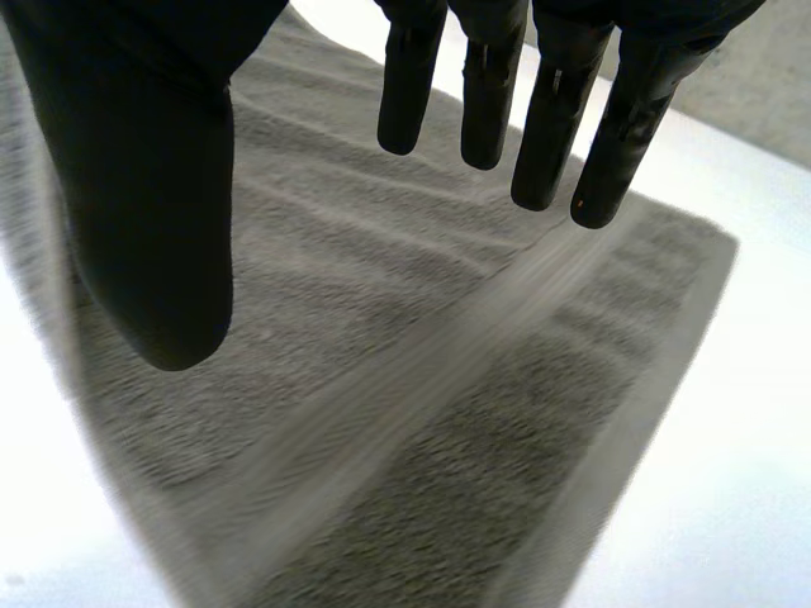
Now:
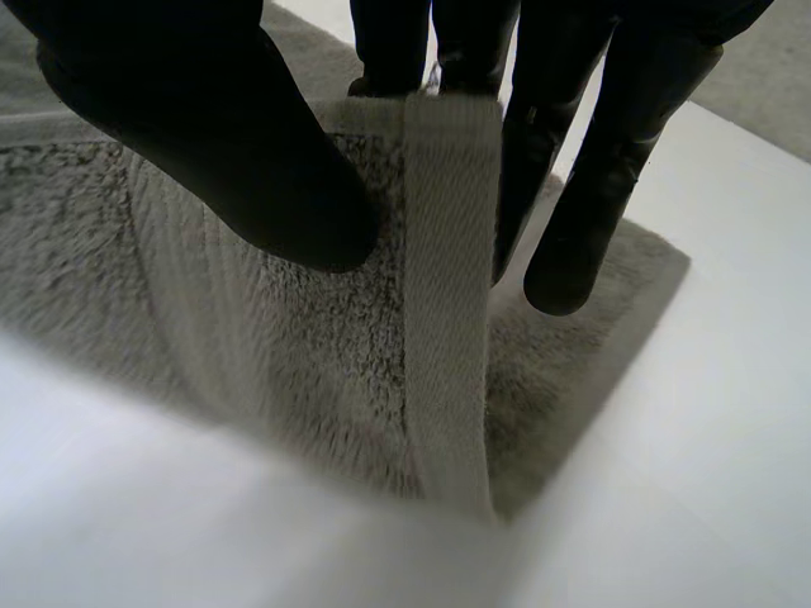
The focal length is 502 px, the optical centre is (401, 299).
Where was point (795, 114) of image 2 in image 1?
[799, 128]
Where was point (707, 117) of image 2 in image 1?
[716, 134]
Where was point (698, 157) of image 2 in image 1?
[721, 171]
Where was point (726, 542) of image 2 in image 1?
out of view
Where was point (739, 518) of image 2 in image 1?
out of view
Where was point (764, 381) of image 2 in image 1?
out of view
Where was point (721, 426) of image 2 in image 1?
out of view
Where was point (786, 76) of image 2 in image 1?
[788, 94]
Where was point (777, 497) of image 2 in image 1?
out of view
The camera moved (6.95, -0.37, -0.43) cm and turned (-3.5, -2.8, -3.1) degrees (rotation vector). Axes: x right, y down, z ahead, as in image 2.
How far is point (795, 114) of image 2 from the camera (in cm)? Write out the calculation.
In image 1: (799, 128)
Lens distortion: small
Without the rotation = (799, 128) rotated by (3.5, 2.8, 3.1) degrees = (861, 109)
Shift in x = 861 - 795 = 66 px
Pixels from centre = 861 - 401 = 460 px
Depth = (focal length * move right - pixels from centre * move ahead) / shift = (502 * 6.95 - 460 * (-0.43)) / 66 = (3488.9 - (-197.8)) / 66 = 3686.7 / 66 = 55.9 cm
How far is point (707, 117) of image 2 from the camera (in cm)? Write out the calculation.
In image 1: (716, 134)
Lens distortion: small
Without the rotation = (716, 134) rotated by (3.5, 2.8, 3.1) degrees = (769, 112)
Shift in x = 769 - 707 = 62 px
Pixels from centre = 769 - 401 = 368 px
Depth = (focal length * move right - pixels from centre * move ahead) / shift = (502 * 6.95 - 368 * (-0.43)) / 62 = (3488.9 - (-158.24)) / 62 = 3647.14 / 62 = 58.8 cm
